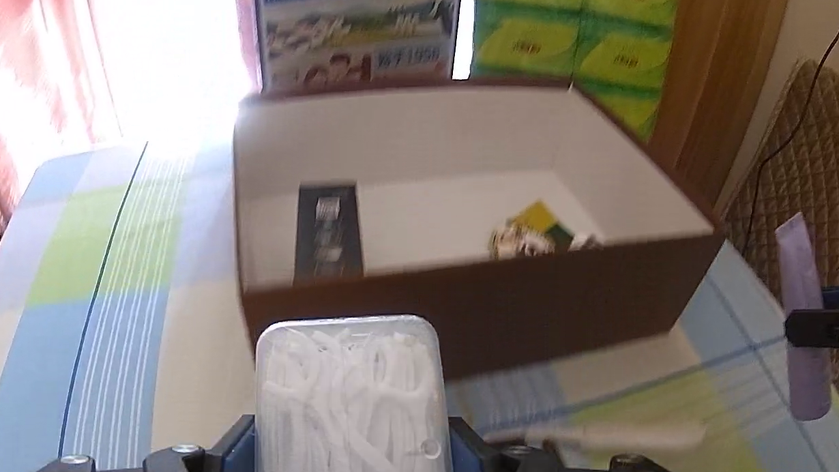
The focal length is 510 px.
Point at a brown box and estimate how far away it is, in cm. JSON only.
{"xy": [500, 305], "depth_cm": 29.5}
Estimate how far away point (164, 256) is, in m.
0.441
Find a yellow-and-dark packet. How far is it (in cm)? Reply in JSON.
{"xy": [537, 224], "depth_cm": 46.2}
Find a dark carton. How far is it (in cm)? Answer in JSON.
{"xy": [329, 232], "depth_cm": 33.8}
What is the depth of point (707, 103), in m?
0.714
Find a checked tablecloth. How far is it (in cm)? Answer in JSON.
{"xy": [91, 290], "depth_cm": 41.2}
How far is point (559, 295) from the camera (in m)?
0.302
